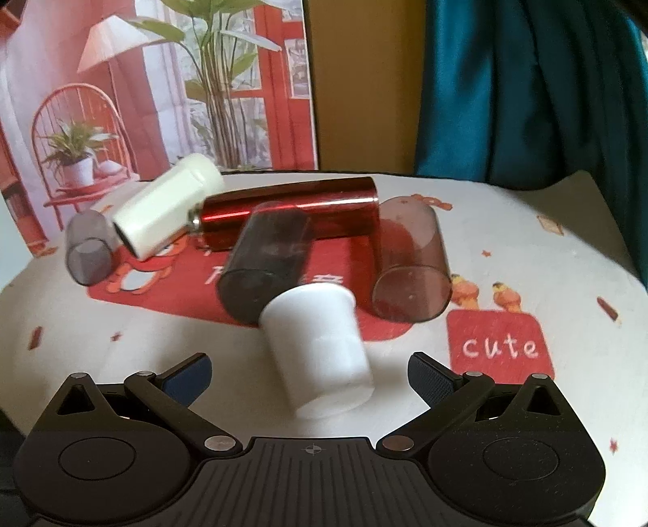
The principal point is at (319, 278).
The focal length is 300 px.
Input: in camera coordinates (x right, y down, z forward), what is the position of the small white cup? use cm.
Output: (0.6, 3.6, 16.5)
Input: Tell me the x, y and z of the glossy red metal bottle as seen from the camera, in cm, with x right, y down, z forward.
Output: (3.4, -7.3, 29.6)
